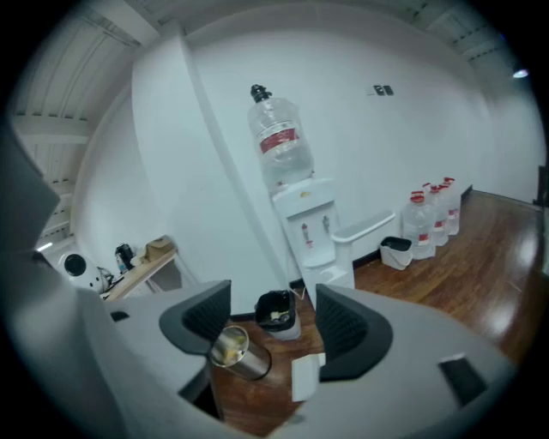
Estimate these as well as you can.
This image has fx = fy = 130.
- So how far away from us is the spot at pixel (163,175) in this picture?
(A) 136mm
(B) 290mm
(C) 617mm
- C
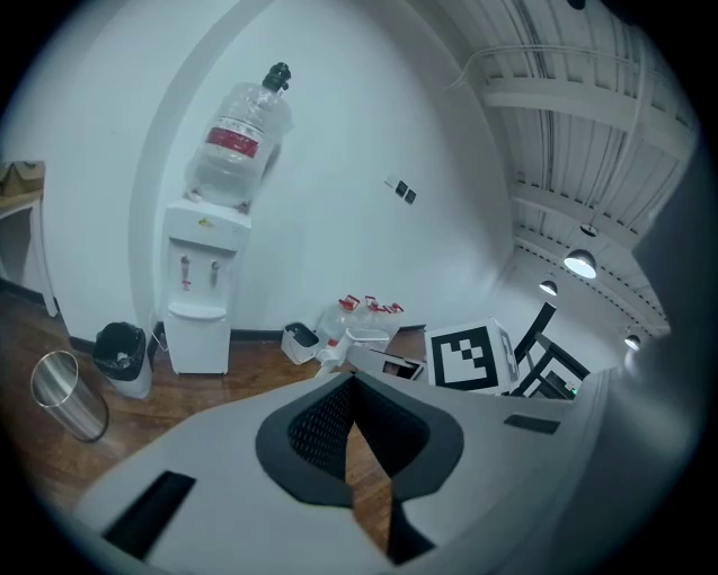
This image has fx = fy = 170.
- So how far away from us is the spot at pixel (450,186) in this picture?
(A) 2603mm
(B) 4959mm
(C) 1366mm
(D) 9449mm
- C
